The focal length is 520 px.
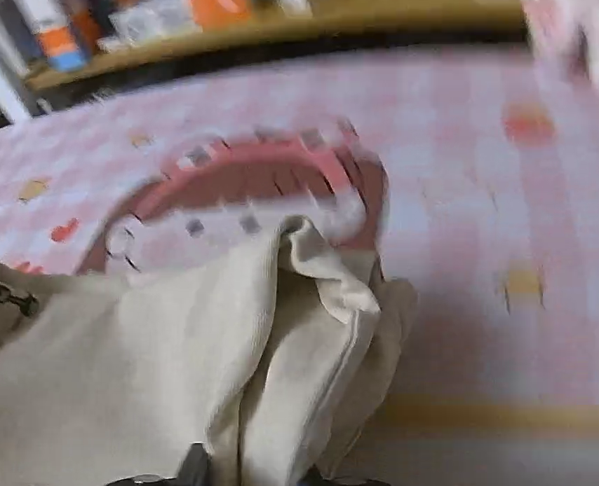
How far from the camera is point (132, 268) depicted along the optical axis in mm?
307

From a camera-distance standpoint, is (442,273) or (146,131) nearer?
(442,273)

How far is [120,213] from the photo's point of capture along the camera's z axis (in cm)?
35.5

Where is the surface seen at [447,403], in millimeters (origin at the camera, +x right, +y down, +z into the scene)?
(60, 62, 196)

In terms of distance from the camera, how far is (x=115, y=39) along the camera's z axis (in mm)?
526

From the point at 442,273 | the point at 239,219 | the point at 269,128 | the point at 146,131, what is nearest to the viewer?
the point at 442,273

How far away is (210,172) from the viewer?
1.184 feet

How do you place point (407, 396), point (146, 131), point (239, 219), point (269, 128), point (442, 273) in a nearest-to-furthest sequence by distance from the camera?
point (407, 396) → point (442, 273) → point (239, 219) → point (269, 128) → point (146, 131)

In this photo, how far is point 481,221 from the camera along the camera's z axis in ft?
0.865

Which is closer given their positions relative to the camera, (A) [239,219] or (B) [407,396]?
(B) [407,396]

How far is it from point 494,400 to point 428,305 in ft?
0.186

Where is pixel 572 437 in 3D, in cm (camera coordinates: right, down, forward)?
(10.6, 6.9, 17.1)

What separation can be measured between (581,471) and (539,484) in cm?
1.7

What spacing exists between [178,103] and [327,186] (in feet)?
0.718

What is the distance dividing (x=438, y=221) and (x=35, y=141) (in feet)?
1.476

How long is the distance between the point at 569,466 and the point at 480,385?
0.163ft

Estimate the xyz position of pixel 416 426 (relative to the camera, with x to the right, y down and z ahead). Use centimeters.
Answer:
(4.7, 7.0, 19.2)

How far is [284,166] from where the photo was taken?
1.121 feet

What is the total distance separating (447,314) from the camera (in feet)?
0.746

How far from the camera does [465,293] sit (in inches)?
9.17

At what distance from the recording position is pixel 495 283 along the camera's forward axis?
9.15 inches

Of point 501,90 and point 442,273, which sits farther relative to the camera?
point 501,90

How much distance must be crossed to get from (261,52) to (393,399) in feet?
1.295
